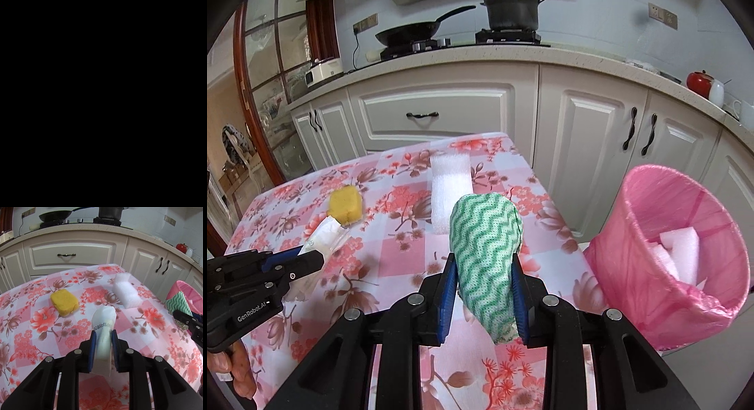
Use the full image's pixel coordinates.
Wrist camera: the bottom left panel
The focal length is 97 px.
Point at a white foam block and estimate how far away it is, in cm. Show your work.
Position in the image: (127, 293)
Edge pixels: (117, 273), (133, 307)
Size in the image = √((133 − 117)² + (307 − 273)²) = 38 px
Real size ≈ 10.5 cm
Depth = focal length × real size / size in the image = 97 × 10.5 / 38 = 26.8 cm
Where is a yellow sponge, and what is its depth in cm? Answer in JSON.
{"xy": [64, 302], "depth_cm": 19.9}
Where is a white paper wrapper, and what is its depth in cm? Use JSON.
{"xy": [103, 325], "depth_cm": 11.9}
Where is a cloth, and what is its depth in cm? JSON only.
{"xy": [178, 302], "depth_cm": 14.3}
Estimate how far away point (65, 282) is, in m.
0.30
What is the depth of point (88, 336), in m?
0.19
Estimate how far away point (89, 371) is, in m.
0.06
